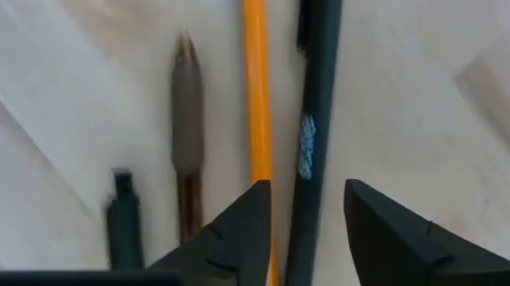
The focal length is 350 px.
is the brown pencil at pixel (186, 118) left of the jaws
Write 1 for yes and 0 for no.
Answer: 1
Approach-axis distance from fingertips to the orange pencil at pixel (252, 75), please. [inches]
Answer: The orange pencil at pixel (252, 75) is 1in ahead.
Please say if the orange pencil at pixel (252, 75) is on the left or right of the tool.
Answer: I'm going with left.
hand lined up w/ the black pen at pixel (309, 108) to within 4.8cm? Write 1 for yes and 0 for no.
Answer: 1
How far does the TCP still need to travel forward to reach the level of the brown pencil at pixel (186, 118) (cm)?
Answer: 2cm from the fingertips.
